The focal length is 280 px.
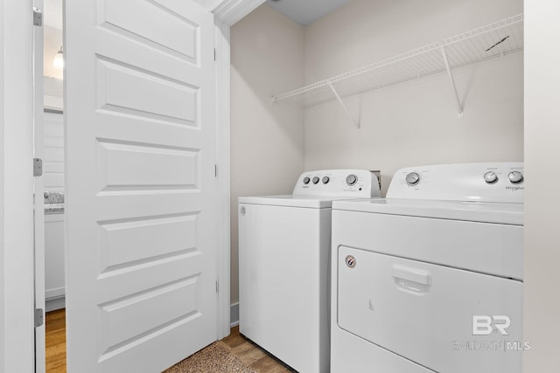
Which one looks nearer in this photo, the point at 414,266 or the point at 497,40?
the point at 414,266

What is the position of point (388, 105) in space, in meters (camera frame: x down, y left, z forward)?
(-0.55, -0.74, 1.88)

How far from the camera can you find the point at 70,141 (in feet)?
3.76

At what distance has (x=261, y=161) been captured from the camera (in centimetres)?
210

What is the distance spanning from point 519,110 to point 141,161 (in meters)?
1.90

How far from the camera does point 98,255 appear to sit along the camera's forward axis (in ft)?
4.02

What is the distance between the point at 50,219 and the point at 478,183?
9.09 feet

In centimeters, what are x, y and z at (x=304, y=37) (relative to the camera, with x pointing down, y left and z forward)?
(-131, -22, 244)

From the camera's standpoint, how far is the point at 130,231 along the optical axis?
52.3 inches

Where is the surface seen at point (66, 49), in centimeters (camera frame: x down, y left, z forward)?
(-57, 88, 114)

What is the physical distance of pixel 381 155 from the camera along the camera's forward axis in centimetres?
192

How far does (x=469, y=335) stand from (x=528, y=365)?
12.4 inches

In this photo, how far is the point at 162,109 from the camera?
145cm

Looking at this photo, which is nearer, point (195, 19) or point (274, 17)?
point (195, 19)

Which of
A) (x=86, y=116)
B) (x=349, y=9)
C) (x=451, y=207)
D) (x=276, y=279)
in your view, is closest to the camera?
(x=451, y=207)

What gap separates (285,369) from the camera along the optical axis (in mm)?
1479

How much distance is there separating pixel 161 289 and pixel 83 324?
35 cm

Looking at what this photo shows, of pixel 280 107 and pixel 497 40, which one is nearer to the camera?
pixel 497 40

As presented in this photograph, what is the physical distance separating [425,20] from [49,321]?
3.18 meters

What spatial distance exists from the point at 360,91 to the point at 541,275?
1.69 metres

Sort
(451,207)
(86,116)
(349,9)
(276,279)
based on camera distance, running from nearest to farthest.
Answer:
(451,207)
(86,116)
(276,279)
(349,9)

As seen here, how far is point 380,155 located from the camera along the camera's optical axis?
1.93m

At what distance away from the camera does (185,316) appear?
158 cm
